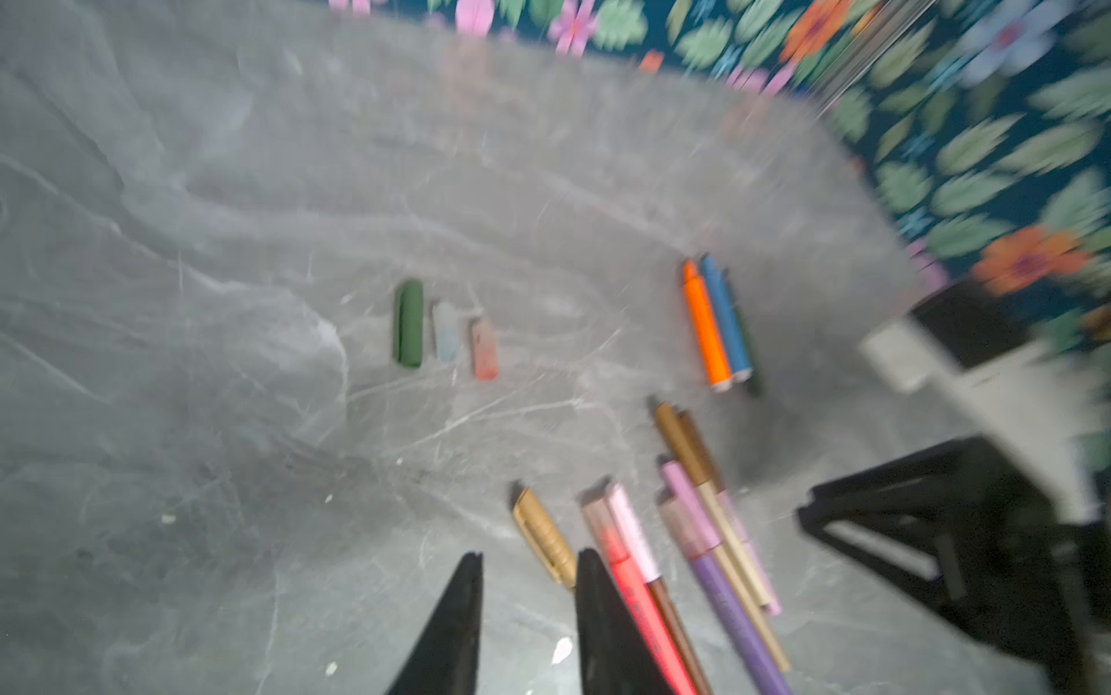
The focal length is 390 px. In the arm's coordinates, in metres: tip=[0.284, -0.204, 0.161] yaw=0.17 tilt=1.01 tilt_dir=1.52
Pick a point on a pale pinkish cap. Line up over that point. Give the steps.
Pale pinkish cap: pixel (619, 505)
Going straight down, the gripper lands at: (443, 582)
Gap right in the image ~ 0.105 m
Gap up in the image ~ 0.040 m
Image right, in the arm's axes = (cos(yaw), sin(yaw)) = (cos(0.17), sin(0.17)) = (0.986, 0.169)
Image up, in the arm's axes = (-sin(yaw), cos(yaw)) = (-0.169, 0.986)
Move = gap right * image right + gap up * image up = 0.105 * (0.986, 0.169) + 0.040 * (-0.169, 0.986) = (0.097, 0.057) m
Target = tip + move = (0.284, -0.204) + (0.097, 0.057) = (0.381, -0.147) m
Length of the move = sqrt(0.097**2 + 0.057**2) = 0.113 m
Lined up already (within 0.02 m)? 0.113 >= 0.02, so no
